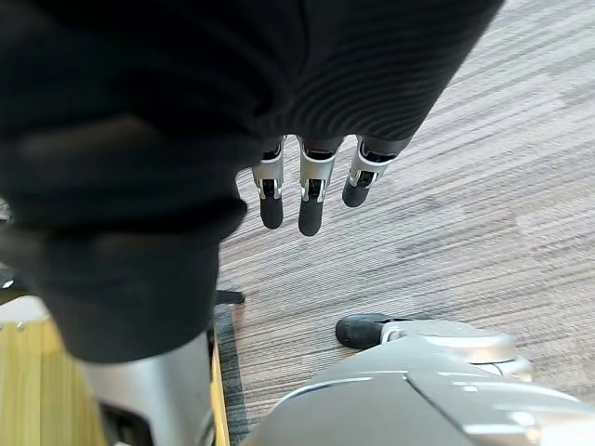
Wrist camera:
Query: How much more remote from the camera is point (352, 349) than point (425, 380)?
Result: About 45.5 centimetres
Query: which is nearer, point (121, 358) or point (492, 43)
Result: Point (121, 358)
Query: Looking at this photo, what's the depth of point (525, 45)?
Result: About 53.3 centimetres
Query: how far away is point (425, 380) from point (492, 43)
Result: About 73.8 centimetres
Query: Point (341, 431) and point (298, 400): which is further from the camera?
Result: Point (298, 400)
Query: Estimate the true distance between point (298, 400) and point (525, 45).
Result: About 76.3 centimetres
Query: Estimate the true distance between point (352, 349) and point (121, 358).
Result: About 55.2 centimetres
